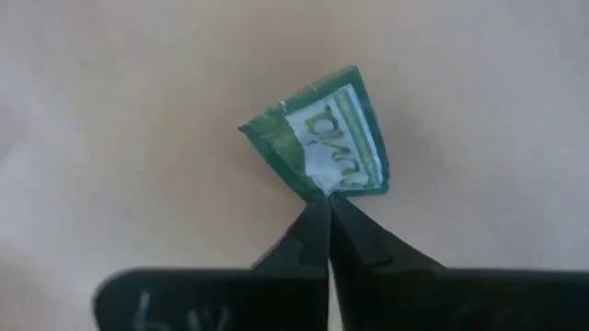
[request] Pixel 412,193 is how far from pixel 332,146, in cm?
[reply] 3.7 centimeters
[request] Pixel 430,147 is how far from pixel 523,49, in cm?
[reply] 4.3 centimeters
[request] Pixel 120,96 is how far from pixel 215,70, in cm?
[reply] 3.2 centimeters
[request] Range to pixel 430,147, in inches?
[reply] 4.1 inches
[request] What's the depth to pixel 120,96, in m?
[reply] 0.096 meters
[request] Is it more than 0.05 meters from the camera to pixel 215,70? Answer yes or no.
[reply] Yes
